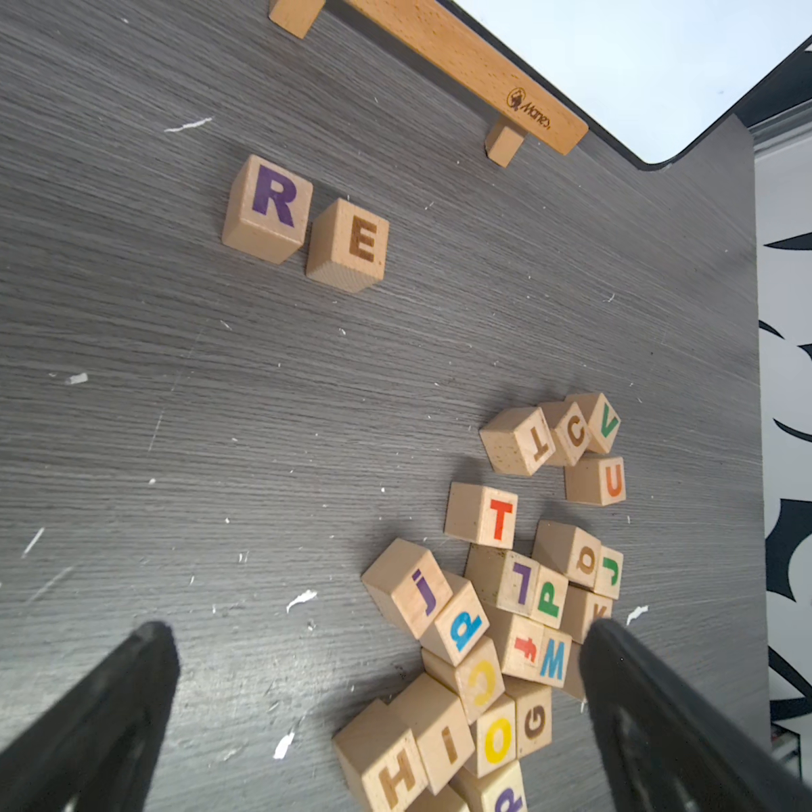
would 5 inches of forward travel leave the gripper short of the wooden stand seen at (437, 32)
True or false? Answer: true
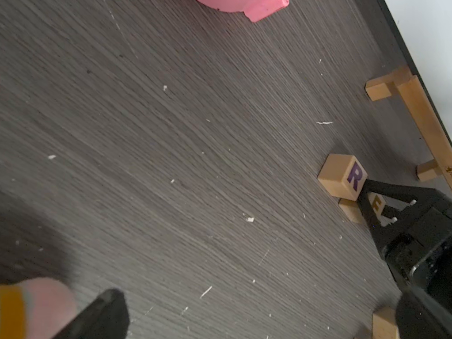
would 3.7 inches of forward travel leave the gripper short of the wooden stand seen at (400, 83)
True or false? Answer: true
